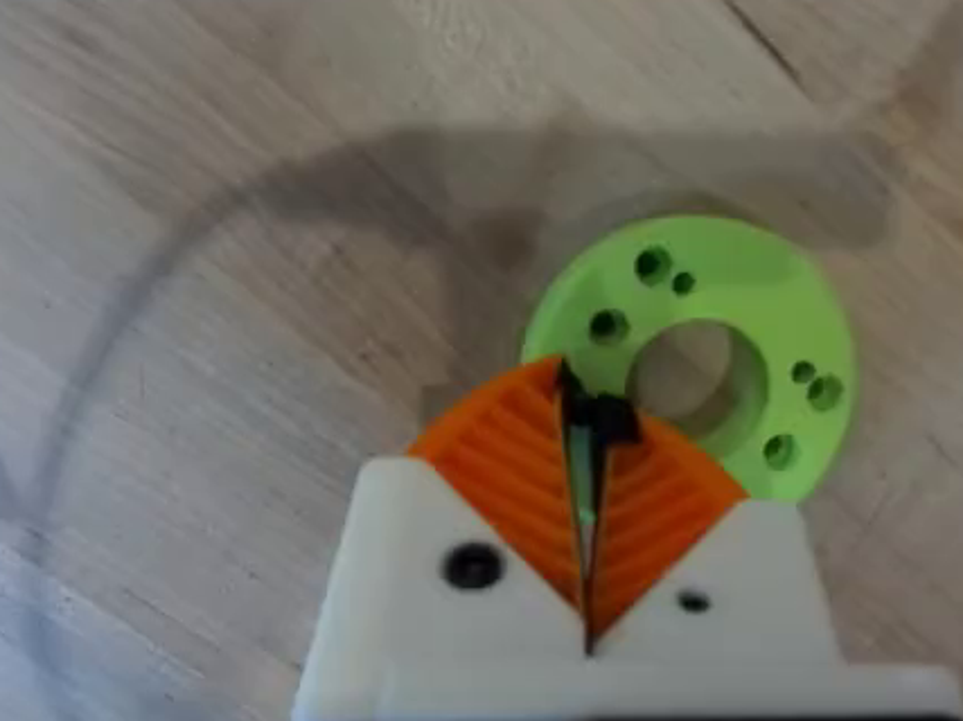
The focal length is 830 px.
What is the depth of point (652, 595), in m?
0.144
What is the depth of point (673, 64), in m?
0.212
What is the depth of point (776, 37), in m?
0.215
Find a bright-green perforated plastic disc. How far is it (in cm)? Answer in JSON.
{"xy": [684, 269], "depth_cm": 21.5}
